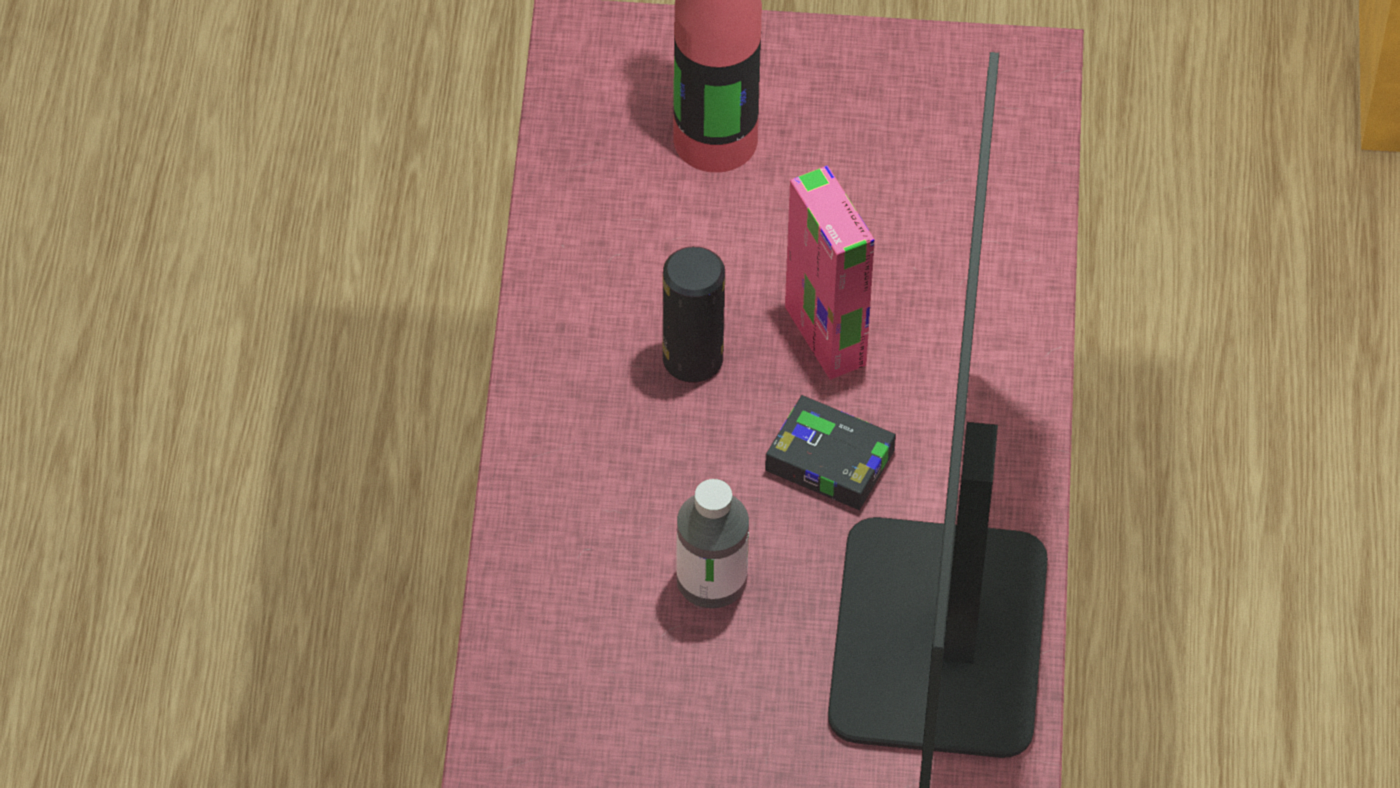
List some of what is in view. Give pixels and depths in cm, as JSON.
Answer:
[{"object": "can", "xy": [693, 314], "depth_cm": 392.8}]

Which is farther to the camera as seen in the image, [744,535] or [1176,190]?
[1176,190]

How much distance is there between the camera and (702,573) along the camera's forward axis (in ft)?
12.60

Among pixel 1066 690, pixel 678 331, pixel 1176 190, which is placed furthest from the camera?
pixel 1176 190

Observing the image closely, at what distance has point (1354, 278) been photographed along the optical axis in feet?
17.23

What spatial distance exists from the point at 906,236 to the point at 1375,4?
4.460ft

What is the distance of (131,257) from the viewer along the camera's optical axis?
5.25m

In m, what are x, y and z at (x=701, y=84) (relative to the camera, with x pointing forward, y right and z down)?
(4.048, 0.001, -0.270)

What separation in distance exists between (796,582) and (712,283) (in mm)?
261

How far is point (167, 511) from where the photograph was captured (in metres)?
5.06

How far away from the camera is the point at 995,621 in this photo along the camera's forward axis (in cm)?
386.7

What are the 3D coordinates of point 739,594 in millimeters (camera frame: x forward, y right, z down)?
(3886, 33, 168)

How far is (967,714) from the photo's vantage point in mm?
3815

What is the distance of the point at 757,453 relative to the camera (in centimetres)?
397.4

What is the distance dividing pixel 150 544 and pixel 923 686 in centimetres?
143.6

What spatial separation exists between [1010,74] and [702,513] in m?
0.63

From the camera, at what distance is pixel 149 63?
213.21 inches

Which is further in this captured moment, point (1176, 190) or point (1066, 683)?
point (1176, 190)
